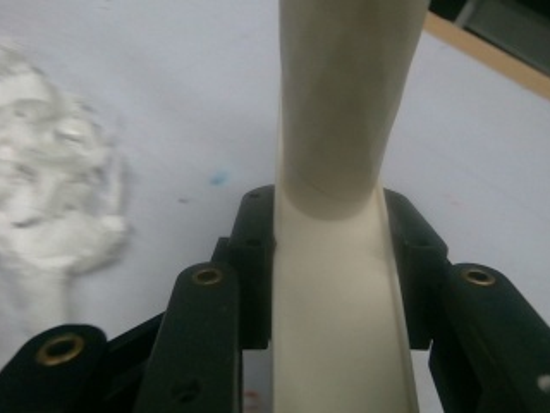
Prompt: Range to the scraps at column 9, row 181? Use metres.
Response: approx. 0.171 m

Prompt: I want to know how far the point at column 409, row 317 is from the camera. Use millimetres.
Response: approx. 80 mm

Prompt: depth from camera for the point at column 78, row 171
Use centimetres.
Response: approx. 18.2 cm

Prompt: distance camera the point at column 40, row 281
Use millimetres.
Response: approx. 150 mm

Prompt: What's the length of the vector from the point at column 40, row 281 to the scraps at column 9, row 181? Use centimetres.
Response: approx. 5.2 cm

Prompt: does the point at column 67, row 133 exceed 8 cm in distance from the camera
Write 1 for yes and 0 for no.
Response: 1

